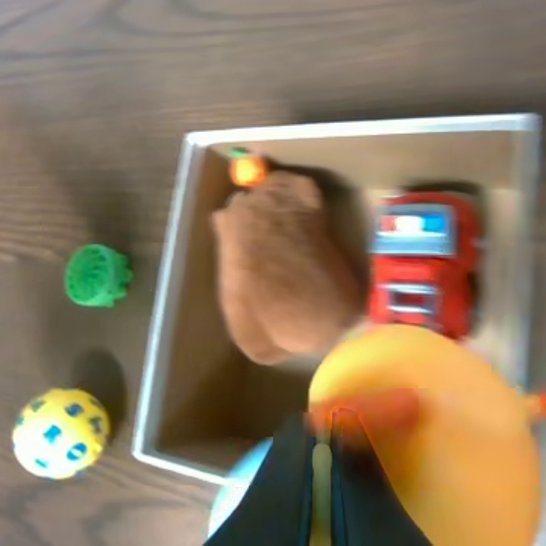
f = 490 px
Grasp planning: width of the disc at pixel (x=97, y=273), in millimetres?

I'd put it at 58 millimetres.

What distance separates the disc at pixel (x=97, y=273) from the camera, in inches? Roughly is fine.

It's about 16 inches away.

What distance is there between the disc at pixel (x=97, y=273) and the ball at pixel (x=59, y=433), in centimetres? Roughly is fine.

Roughly 12 centimetres.

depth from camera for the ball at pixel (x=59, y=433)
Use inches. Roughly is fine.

About 14 inches.

